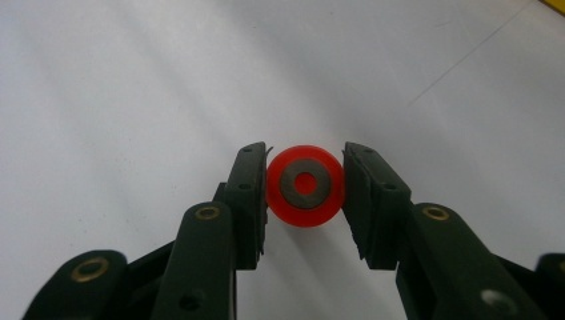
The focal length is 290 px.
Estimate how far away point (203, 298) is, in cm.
4.7
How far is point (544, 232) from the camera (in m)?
0.13
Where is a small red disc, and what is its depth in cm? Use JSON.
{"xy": [304, 171], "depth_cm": 9.5}
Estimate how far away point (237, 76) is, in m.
0.15
